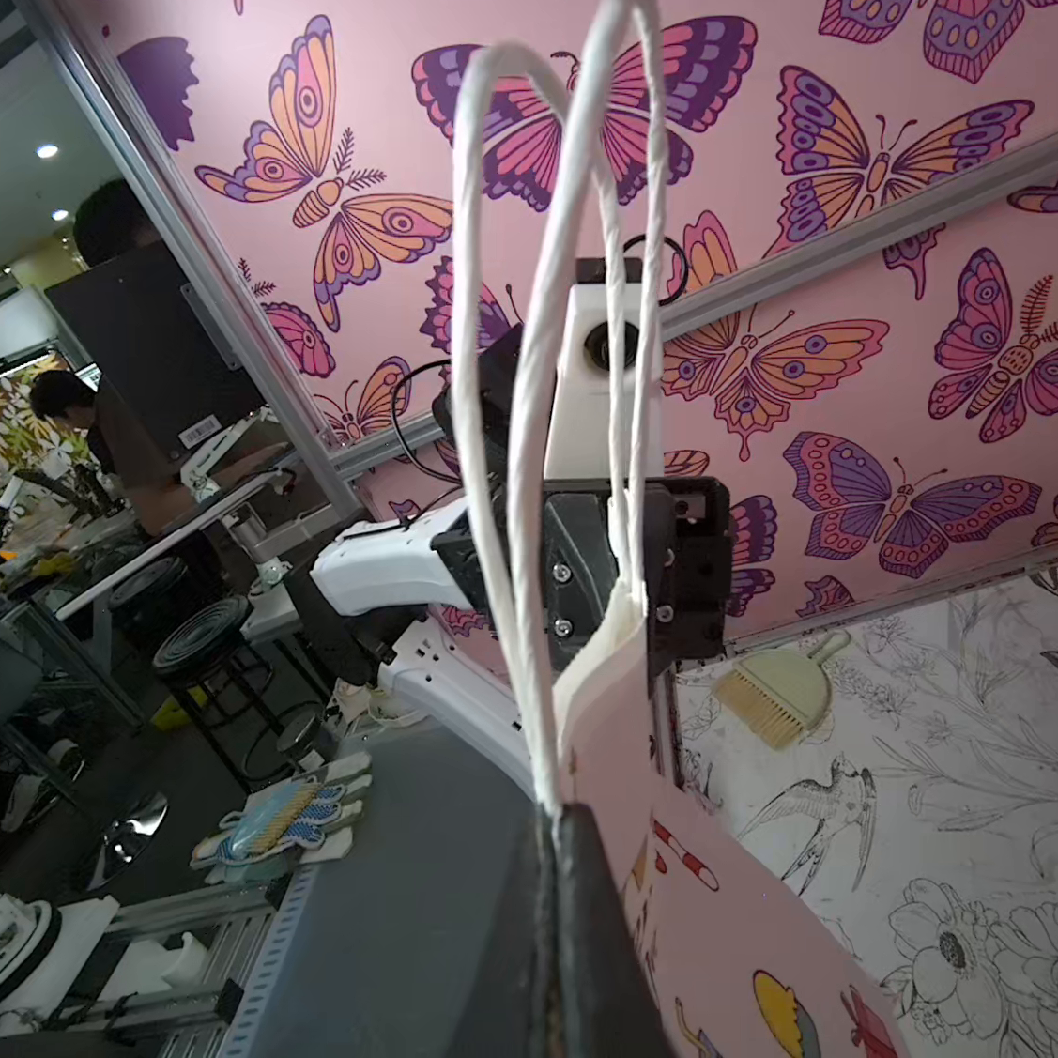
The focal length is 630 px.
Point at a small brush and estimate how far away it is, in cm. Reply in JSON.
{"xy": [774, 691], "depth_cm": 71.4}
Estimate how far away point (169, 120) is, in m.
0.65
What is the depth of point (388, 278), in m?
0.70
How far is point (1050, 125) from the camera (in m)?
0.58
